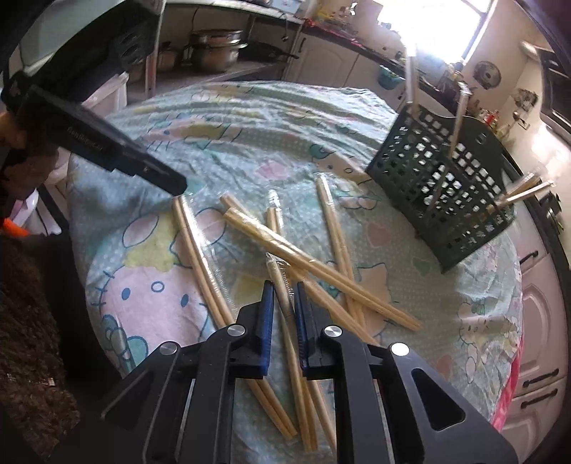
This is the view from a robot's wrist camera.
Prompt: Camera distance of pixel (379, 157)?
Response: approximately 24.7 cm

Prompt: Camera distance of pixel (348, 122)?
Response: approximately 36.7 cm

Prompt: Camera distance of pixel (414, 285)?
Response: approximately 18.9 cm

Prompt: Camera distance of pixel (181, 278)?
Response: approximately 13.3 cm

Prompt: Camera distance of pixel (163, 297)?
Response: approximately 12.0 cm

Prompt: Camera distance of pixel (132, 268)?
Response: approximately 12.2 cm

